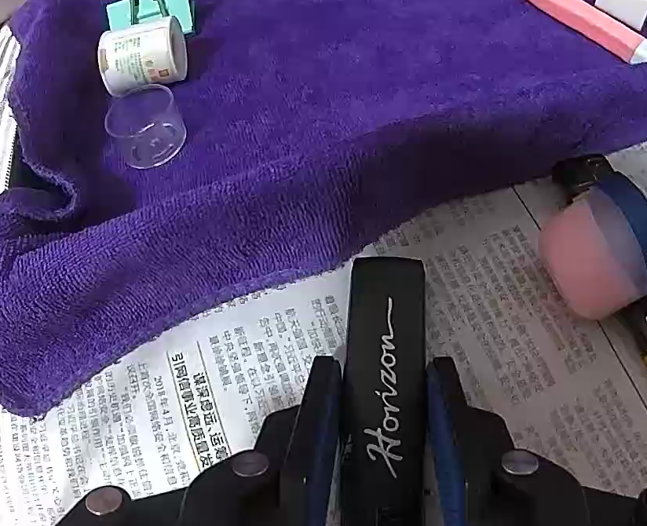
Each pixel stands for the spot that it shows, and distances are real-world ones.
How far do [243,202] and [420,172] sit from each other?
0.160 ft

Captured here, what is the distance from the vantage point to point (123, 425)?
0.415 ft

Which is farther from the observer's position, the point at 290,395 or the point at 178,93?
the point at 178,93

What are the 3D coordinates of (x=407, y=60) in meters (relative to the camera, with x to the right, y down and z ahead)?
(0.033, -0.082, 0.181)

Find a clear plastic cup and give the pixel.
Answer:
(147, 128)

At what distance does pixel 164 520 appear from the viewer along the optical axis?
0.073 meters

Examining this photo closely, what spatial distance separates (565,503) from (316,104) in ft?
0.498

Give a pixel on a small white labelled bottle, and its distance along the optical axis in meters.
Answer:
[141, 61], 0.167 meters

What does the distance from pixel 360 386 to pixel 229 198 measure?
5.6 centimetres

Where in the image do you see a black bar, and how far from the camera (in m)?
(385, 395), 0.114 m

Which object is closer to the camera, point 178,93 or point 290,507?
point 290,507

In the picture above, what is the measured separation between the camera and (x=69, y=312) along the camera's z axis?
11.8 cm

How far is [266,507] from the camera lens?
7.5cm

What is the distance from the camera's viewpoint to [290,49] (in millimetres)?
190

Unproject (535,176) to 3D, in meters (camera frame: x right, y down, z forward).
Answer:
(0.071, -0.029, 0.149)

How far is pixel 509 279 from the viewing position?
13.7cm

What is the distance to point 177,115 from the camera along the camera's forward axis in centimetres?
16.9

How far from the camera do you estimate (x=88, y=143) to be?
0.550 feet

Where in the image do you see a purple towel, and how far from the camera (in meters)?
(326, 81), 0.178 meters

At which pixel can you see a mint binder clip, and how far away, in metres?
(153, 6), 0.194 metres

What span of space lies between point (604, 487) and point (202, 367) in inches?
4.59

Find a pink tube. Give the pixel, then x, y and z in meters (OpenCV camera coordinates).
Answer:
(585, 18), at (0.118, -0.114, 0.178)

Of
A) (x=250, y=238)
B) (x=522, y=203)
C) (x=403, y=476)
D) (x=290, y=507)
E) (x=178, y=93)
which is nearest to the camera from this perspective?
(x=290, y=507)
